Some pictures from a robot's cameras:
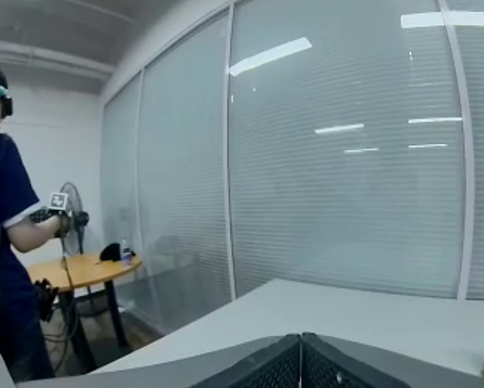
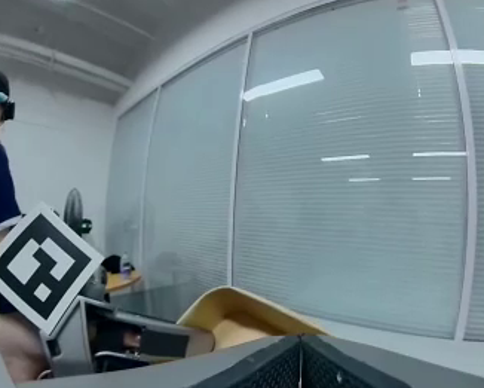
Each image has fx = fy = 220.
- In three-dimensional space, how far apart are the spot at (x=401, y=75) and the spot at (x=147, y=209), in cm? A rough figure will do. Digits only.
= 194
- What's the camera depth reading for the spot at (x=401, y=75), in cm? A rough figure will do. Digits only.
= 75
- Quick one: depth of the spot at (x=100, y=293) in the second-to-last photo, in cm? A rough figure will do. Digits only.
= 270
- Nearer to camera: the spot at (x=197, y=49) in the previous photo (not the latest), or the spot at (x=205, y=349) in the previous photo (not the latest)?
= spot at (x=205, y=349) in the previous photo (not the latest)
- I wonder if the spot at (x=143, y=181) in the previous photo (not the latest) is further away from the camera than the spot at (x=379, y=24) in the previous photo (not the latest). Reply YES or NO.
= YES
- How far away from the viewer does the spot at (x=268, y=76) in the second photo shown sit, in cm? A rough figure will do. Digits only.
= 123
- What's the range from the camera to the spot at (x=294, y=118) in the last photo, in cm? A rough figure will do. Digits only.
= 106
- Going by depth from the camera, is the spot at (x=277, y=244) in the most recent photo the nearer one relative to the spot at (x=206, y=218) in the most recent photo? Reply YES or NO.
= YES
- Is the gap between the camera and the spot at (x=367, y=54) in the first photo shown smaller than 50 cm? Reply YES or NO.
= NO
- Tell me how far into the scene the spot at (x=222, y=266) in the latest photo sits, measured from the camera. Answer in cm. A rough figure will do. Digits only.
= 123
